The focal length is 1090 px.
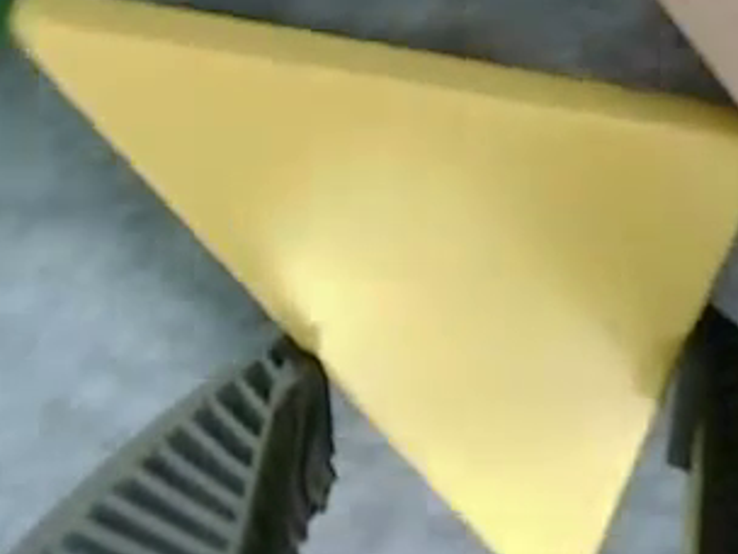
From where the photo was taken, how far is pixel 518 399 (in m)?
0.12

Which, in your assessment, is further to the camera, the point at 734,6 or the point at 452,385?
the point at 452,385

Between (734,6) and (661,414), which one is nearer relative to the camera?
(734,6)

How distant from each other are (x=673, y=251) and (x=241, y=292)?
0.138ft

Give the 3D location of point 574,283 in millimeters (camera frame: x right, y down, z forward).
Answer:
(20, 1, 108)

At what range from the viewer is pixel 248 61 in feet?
0.31

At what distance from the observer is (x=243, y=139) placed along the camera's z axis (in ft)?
0.32

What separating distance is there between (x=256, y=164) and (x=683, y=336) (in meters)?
0.05

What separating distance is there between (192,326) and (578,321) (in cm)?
3.8

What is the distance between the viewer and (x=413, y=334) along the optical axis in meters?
0.11

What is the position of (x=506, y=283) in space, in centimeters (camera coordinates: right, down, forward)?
(1.4, 0.1, 10.8)

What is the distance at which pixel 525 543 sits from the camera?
0.13 metres

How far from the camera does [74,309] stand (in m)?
0.10

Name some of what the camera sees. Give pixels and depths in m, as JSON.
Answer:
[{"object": "yellow triangle", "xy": [445, 244], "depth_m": 0.106}]

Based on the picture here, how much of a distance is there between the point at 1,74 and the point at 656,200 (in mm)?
59

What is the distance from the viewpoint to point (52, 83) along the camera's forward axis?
0.317ft

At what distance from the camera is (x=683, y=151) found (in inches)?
3.88
